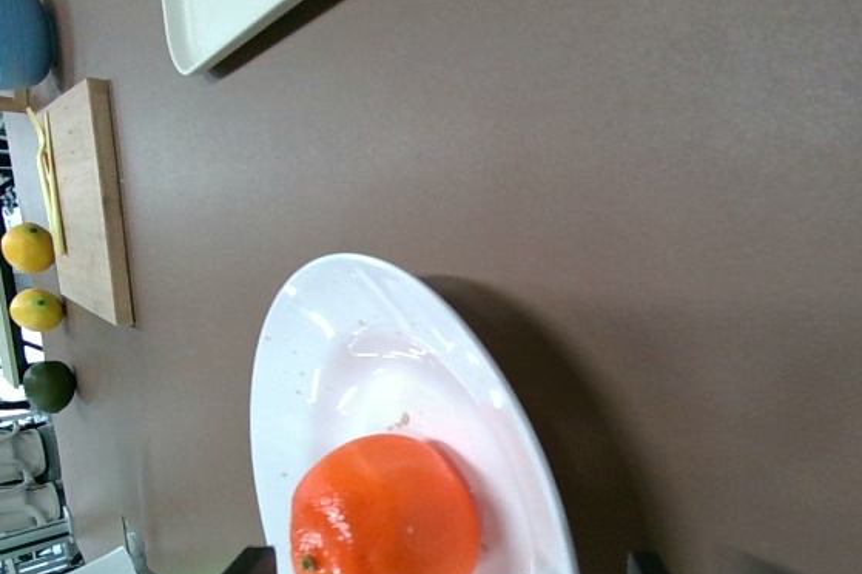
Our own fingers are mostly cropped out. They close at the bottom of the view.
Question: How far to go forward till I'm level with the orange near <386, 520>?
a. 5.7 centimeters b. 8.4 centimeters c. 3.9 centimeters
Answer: c

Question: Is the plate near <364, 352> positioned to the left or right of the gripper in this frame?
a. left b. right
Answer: a

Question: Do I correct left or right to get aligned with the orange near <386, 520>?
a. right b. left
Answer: b

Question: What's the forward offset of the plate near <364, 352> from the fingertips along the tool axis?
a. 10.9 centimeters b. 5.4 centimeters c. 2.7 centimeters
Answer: a

